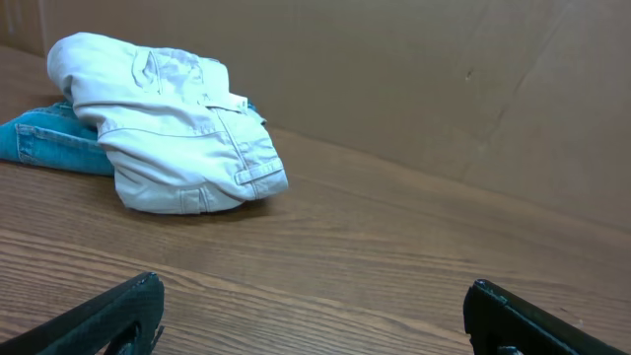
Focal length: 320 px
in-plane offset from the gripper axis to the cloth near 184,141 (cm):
left 13.1 and down 3.4
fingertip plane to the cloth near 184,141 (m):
0.230
